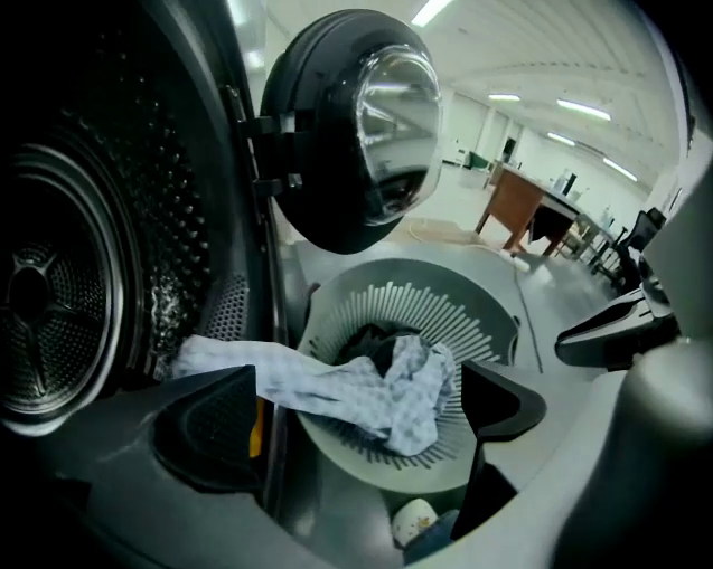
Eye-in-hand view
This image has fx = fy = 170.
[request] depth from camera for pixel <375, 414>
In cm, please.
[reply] 20.7 centimeters.
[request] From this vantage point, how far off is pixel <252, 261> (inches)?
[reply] 7.5 inches.
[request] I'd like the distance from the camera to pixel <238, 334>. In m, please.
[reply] 0.172 meters.
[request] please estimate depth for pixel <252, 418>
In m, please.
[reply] 0.076 meters.
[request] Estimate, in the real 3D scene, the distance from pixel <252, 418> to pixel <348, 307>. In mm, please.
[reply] 267 millimeters.
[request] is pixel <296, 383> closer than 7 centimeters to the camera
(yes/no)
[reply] No.
